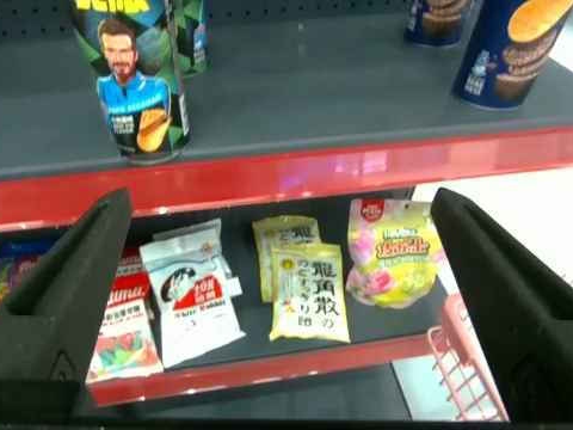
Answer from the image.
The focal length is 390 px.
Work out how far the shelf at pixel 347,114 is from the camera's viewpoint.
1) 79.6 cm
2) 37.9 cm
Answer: 2)
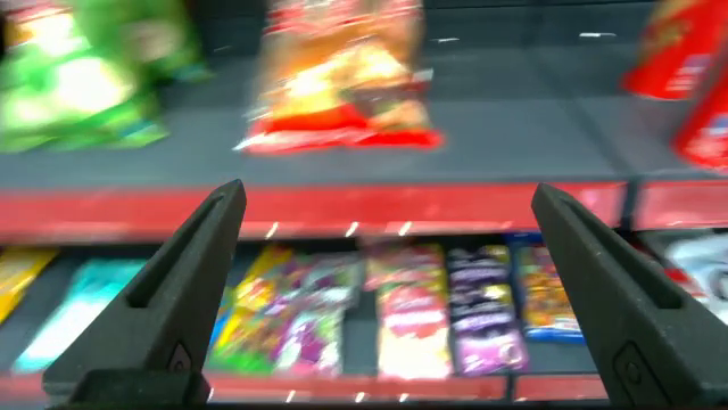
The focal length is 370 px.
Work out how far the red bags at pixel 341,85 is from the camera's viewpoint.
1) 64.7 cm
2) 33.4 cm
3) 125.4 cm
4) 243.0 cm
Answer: 2)
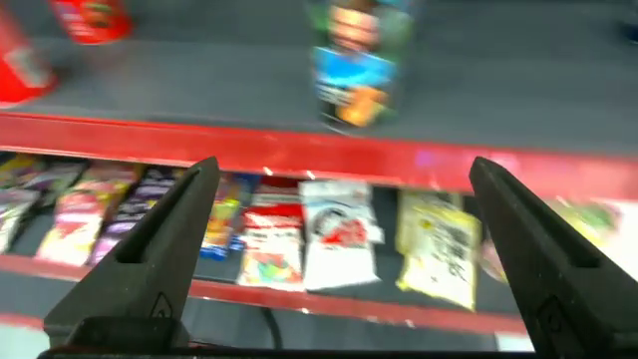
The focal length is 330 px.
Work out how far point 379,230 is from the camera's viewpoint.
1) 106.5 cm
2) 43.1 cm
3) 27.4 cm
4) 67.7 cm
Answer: 4)
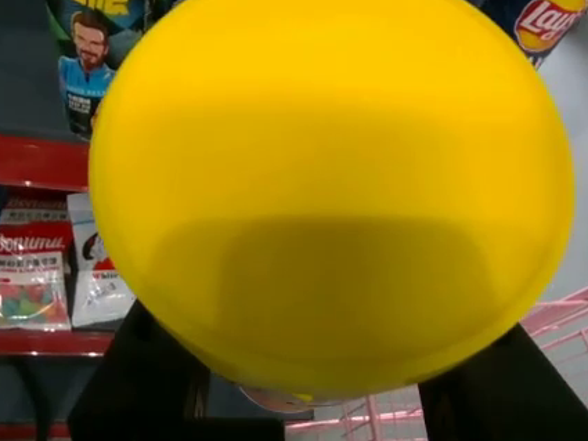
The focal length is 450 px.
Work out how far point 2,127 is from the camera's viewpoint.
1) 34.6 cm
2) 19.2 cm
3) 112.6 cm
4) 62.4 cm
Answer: 1)
